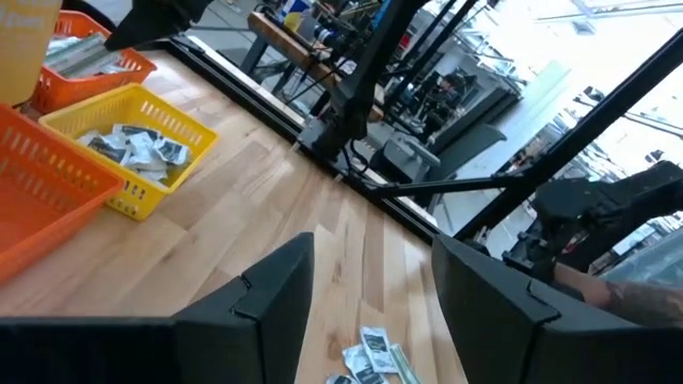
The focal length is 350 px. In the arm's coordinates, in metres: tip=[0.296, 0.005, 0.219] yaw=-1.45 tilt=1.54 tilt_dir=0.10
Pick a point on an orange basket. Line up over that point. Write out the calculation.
Orange basket: pixel (60, 91)
Going straight down, the gripper lands: below the picture
Gap right in the picture ~ -0.245 m
Gap up in the picture ~ 0.251 m
Picture right, in the arm's axes = (cos(yaw), sin(yaw)) = (cos(-1.45), sin(-1.45)) = (0.121, -0.993)
Picture up, in the arm's axes = (-sin(yaw), cos(yaw)) = (0.993, 0.121)
Move = gap right * picture right + gap up * picture up = -0.245 * (0.121, -0.993) + 0.251 * (0.993, 0.121) = (0.220, 0.274) m
New position = tip + move = (0.296, 0.005) + (0.220, 0.274) = (0.516, 0.279) m
Distance to move = sqrt(0.220**2 + 0.274**2) = 0.351 m
Lined up to begin with (within 0.02 m)? 0.351 >= 0.02, so no
